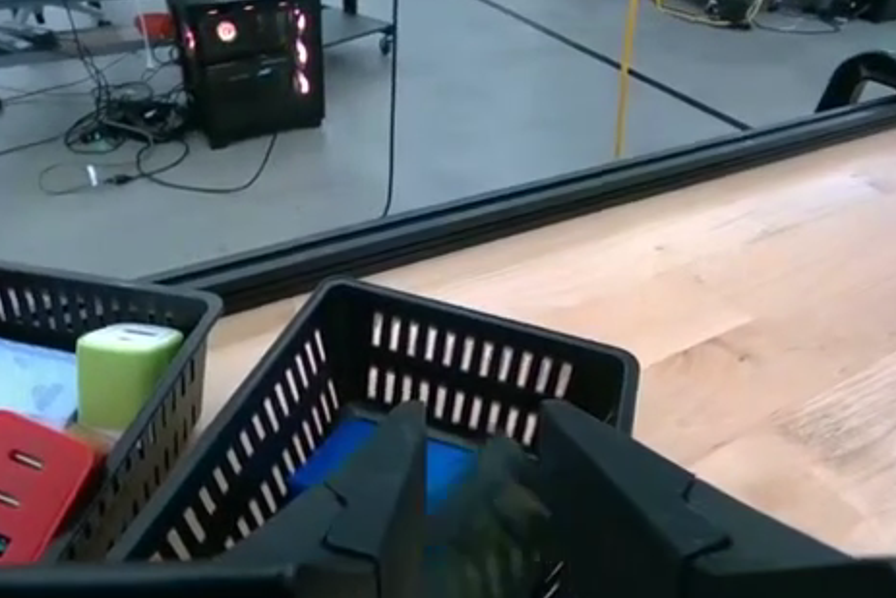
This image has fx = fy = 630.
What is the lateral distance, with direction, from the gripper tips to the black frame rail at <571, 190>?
Roughly 8 centimeters right.
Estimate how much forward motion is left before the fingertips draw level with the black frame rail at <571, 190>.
Roughly 27 centimeters ahead of the tips.
